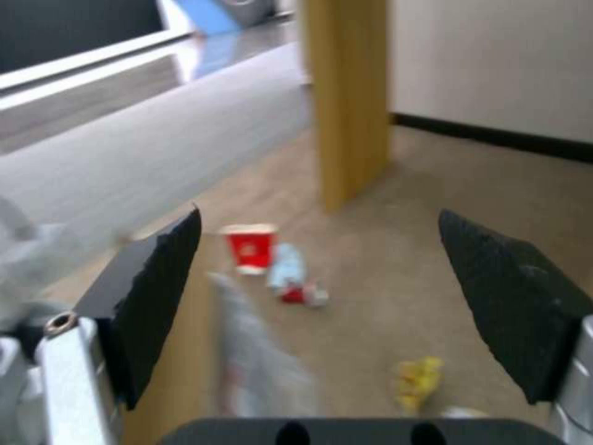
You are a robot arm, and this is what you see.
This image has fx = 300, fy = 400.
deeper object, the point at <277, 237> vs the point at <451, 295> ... point at <277, 237>
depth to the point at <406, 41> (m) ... 1.28
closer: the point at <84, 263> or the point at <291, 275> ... point at <291, 275>
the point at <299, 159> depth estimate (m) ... 1.42
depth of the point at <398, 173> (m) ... 1.13
